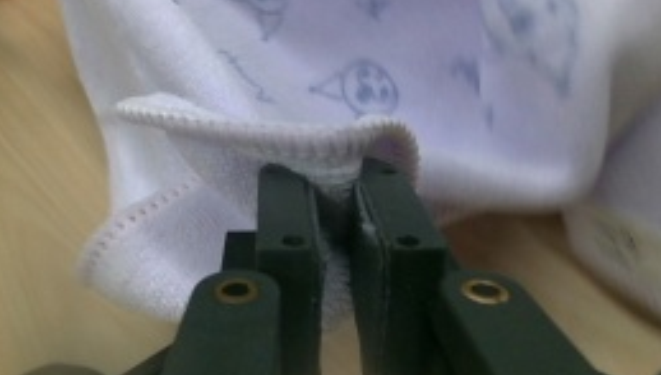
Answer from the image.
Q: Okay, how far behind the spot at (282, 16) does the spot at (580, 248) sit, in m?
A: 0.031
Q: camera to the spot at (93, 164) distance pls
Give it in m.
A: 0.248
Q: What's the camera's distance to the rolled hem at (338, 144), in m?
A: 0.104
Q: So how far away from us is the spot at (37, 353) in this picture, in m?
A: 0.192
